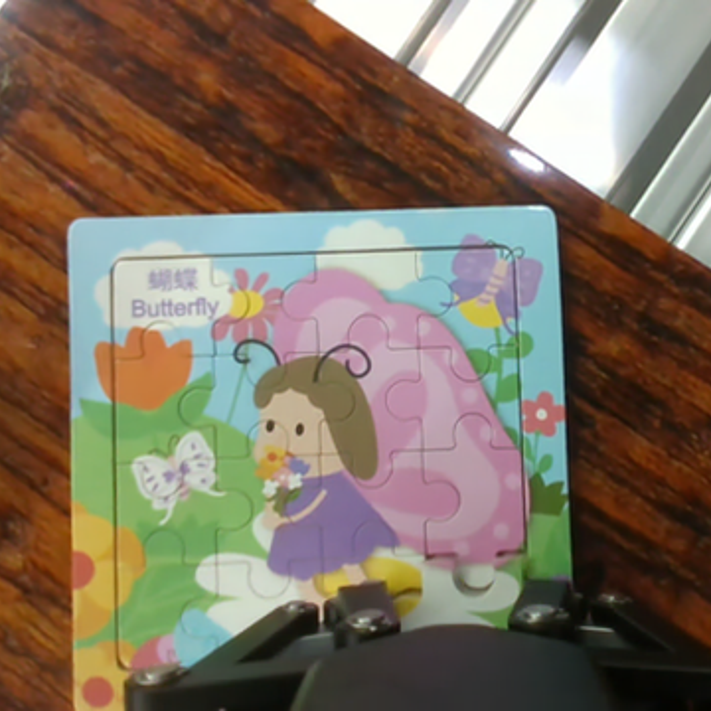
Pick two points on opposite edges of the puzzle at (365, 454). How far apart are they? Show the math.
Physical span: about 14.8 cm
Opposite edges: (74, 463), (566, 449)
Span in pixels = sqrt((566 - 74)^2 + (463 - 449)^2) = 492 px
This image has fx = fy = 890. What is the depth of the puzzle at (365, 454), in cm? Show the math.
Depth = focal length * physical span / span in pixels = 890 * 14.8 / 492 = 26.8 cm
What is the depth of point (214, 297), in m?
0.271
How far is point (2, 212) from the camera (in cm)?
27.6
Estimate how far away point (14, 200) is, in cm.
27.7
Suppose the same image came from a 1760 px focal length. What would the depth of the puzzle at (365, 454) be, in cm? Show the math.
Depth = focal length * physical span / span in pixels = 1760 * 14.8 / 492 = 52.9 cm
